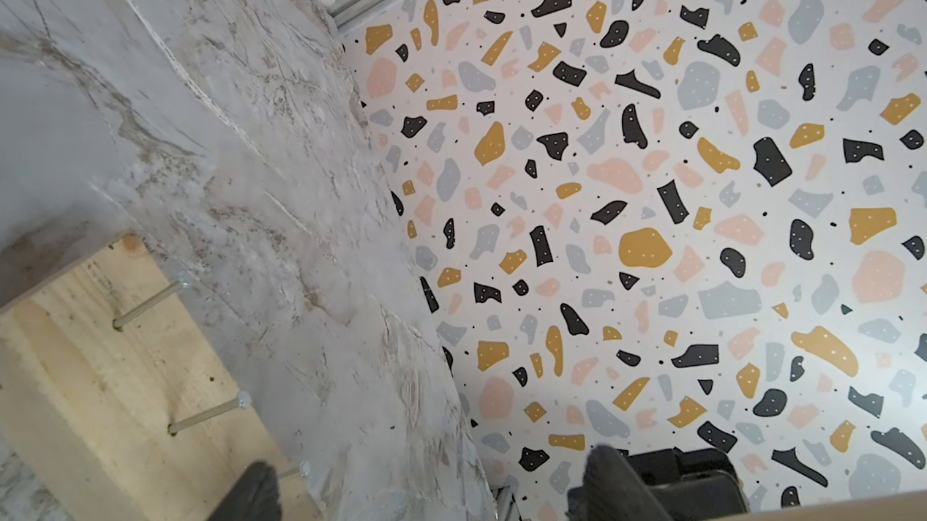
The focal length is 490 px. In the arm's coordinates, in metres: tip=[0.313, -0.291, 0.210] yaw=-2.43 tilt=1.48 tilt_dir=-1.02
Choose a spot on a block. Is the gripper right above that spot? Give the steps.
Block: at (102, 394)
Spot straight below the gripper: below the picture
Error right in the picture ~ 0.011 m
Error up in the picture ~ 0.075 m
Picture right, in the arm's axes = (cos(yaw), sin(yaw)) = (cos(-2.43), sin(-2.43)) = (-0.757, -0.653)
Picture up, in the arm's axes = (-sin(yaw), cos(yaw)) = (0.653, -0.757)
Move = error right * picture right + error up * picture up = 0.011 * (-0.757, -0.653) + 0.075 * (0.653, -0.757) = (0.041, -0.064) m
Target = tip + move = (0.313, -0.291) + (0.041, -0.064) = (0.354, -0.355) m
Distance to move = sqrt(0.041**2 + (-0.064)**2) = 0.076 m
Lined up (within 0.02 m)? 0.076 >= 0.02, so no
